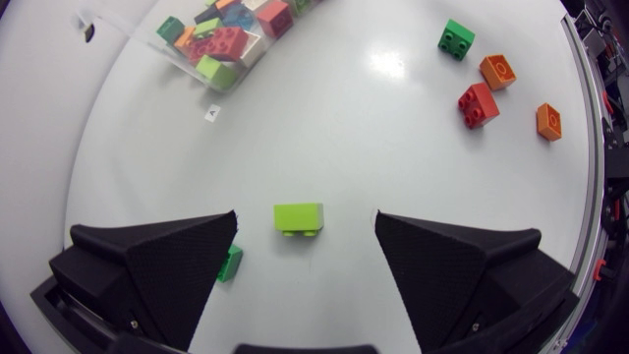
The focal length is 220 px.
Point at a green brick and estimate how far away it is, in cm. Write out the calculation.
Pixel: (298, 216)
Edge pixels: (274, 219), (322, 219)
Apparent span = 322 - 274 = 48 px
Actual span ≈ 3.4 cm
Distance from the camera = focal length · actual span / apparent span = 220 · 3.4 / 48 = 15.6 cm
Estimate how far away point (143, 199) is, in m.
0.223
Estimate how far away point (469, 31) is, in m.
0.149
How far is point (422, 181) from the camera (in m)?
0.167
